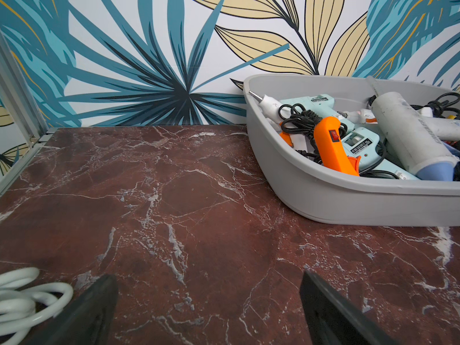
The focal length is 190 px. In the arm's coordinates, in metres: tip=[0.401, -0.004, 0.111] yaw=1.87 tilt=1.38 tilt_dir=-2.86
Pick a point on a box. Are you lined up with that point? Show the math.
Box: pixel (351, 203)
Going straight down, the gripper lands at: (199, 341)
Error right in the picture ≈ 0.148 m
Error up in the picture ≈ 0.090 m
Picture right, in the arm's axes = (cos(yaw), sin(yaw)) = (cos(1.87), sin(1.87)) = (-0.295, 0.956)
Picture up, in the arm's axes = (-sin(yaw), cos(yaw)) = (-0.956, -0.295)
Move = error right × picture right + error up × picture up = 0.148 × (-0.295, 0.956) + 0.090 × (-0.956, -0.295) = (-0.130, 0.115) m
Target = tip + move = (0.401, -0.004) + (-0.130, 0.115) = (0.271, 0.111) m
Length of the move = √((-0.130)² + 0.115²) = 0.174 m
Lined up (within 0.02 m)? 0.174 ≥ 0.02, so no
